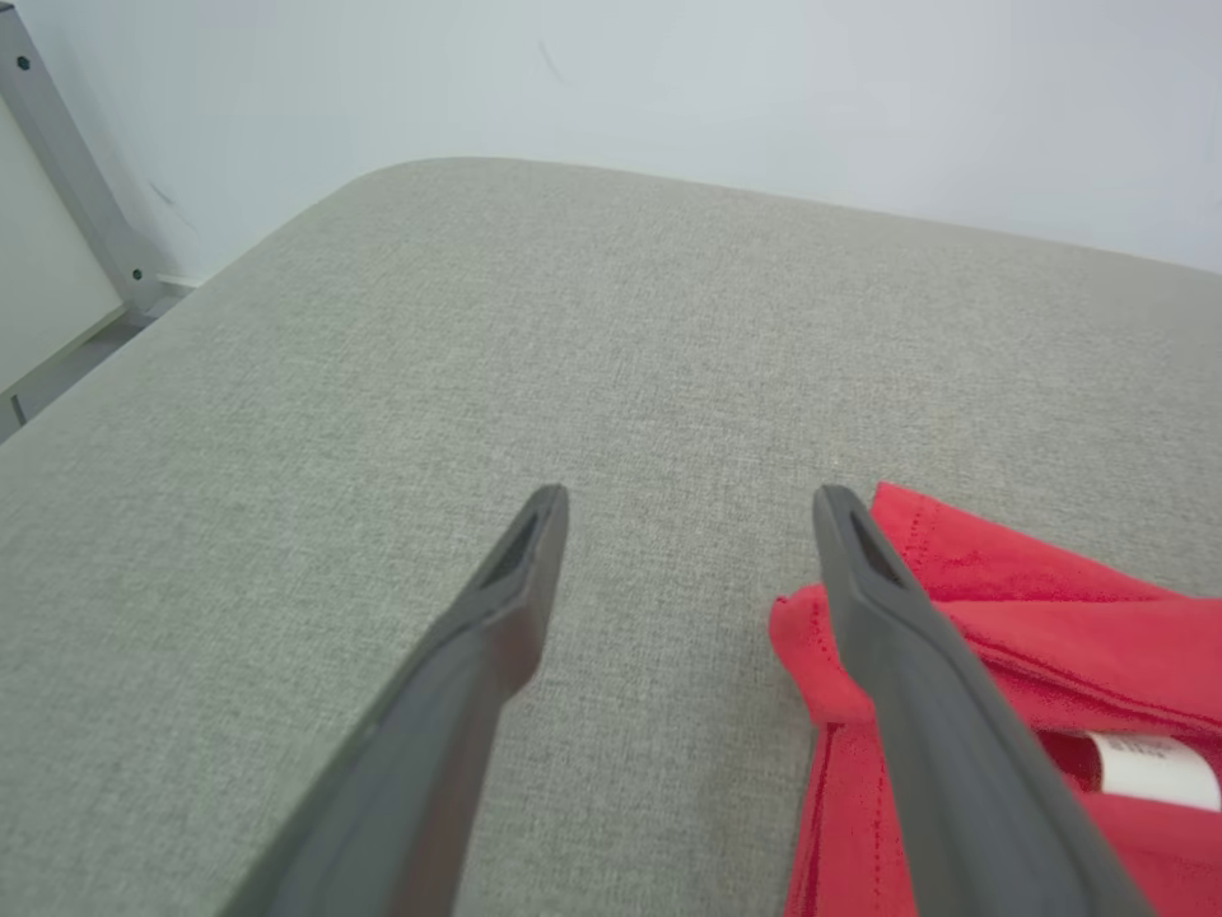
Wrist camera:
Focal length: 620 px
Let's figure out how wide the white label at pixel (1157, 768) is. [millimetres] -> Maybe 13 mm.
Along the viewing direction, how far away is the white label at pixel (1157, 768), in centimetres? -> Estimated at 12.7 cm.
